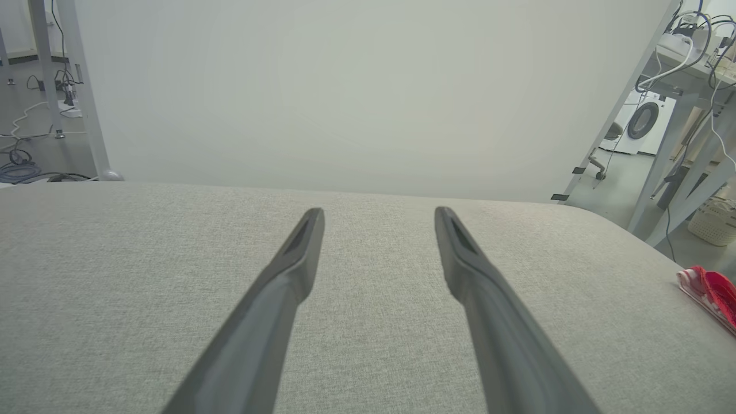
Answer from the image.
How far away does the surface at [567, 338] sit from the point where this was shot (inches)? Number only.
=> 10.4
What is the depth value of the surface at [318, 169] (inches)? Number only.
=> 26.0
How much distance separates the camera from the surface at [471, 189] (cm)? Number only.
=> 77.3
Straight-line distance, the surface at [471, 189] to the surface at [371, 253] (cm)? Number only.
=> 54.4
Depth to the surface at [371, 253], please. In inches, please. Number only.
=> 12.5
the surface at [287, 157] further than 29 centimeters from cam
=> Yes.
